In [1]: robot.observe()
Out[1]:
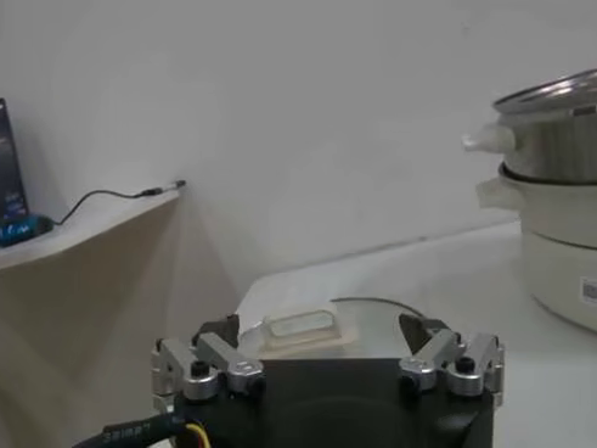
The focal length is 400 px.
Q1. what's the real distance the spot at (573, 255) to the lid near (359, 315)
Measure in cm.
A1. The Euclidean distance from the spot at (573, 255) to the lid near (359, 315) measures 25.5 cm.

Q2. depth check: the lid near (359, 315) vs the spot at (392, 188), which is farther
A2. From the camera's viewpoint, the farther of the lid near (359, 315) and the spot at (392, 188) is the spot at (392, 188).

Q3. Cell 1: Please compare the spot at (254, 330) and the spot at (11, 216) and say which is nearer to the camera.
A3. The spot at (254, 330) and the spot at (11, 216) differ in depth, and the closer of them is the spot at (254, 330).

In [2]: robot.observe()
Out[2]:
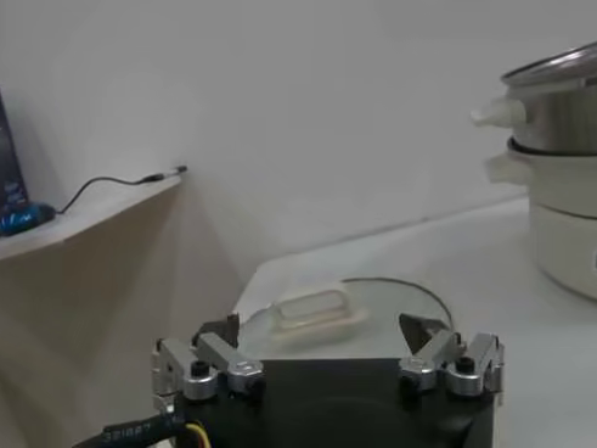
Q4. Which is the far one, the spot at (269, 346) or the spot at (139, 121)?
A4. Of the spot at (269, 346) and the spot at (139, 121), the camera is farther from the spot at (139, 121).

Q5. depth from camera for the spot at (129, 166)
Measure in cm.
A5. From where the picture was taken, the spot at (129, 166) is about 77.4 cm away.

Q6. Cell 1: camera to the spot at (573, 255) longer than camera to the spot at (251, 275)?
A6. no

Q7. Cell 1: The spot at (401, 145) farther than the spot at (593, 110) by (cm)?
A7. Relative to the camera, the spot at (401, 145) is deeper than the spot at (593, 110) by 39.3 cm.

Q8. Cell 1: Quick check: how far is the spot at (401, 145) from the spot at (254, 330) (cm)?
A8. The real-world distance between the spot at (401, 145) and the spot at (254, 330) is approximately 38.9 cm.

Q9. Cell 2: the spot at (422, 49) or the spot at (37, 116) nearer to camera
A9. From the camera's viewpoint, the closer of the spot at (422, 49) and the spot at (37, 116) is the spot at (422, 49).

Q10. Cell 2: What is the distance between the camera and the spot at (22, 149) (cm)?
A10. The spot at (22, 149) is at a depth of 80.1 cm.

